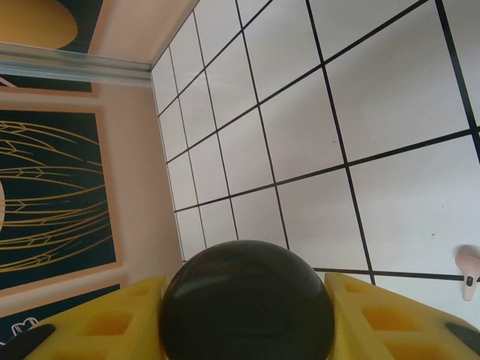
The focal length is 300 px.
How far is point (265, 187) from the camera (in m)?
0.370
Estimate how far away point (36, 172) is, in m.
0.537
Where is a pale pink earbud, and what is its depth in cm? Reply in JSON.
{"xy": [469, 264], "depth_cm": 20.4}
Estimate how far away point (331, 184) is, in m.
0.291
